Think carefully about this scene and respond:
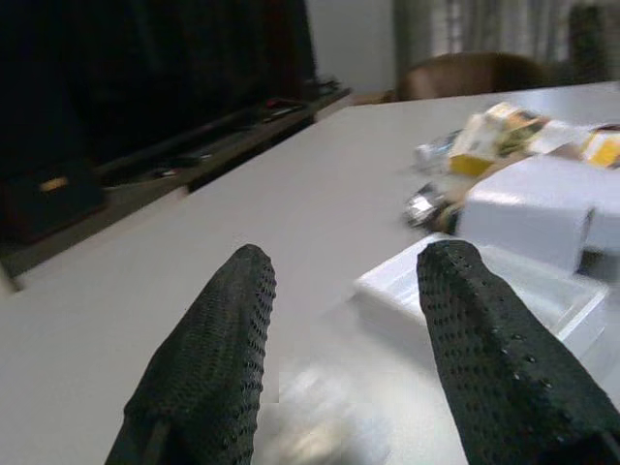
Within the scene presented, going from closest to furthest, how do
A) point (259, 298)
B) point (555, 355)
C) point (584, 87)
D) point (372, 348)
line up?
point (555, 355) → point (259, 298) → point (372, 348) → point (584, 87)

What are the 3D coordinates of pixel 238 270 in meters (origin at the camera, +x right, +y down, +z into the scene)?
(-0.016, 0.008, 0.083)

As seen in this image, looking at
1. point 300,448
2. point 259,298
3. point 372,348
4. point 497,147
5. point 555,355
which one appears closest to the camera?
point 555,355

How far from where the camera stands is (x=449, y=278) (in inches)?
3.19

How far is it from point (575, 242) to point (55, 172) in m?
1.019

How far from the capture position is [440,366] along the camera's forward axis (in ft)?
0.282

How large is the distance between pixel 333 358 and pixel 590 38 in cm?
122.6

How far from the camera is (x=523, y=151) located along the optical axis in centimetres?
47.7

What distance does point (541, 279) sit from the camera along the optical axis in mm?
294

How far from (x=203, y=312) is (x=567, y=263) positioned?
317mm

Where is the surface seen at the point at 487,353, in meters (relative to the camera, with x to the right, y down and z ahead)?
(0.028, 0.019, 0.063)

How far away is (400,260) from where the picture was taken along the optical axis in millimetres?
346

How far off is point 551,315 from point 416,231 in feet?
0.598

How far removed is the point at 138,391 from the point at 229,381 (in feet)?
0.046

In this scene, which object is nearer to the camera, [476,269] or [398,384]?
[476,269]

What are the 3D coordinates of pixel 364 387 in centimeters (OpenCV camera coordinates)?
(3.4, 10.2, 26.3)

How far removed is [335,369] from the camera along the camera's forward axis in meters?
0.282

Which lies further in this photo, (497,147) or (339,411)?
(497,147)

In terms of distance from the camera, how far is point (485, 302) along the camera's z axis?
0.068 meters

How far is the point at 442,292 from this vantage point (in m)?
0.085

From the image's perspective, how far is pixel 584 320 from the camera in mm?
244

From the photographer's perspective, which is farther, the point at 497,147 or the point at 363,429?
the point at 497,147

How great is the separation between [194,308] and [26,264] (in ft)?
3.327
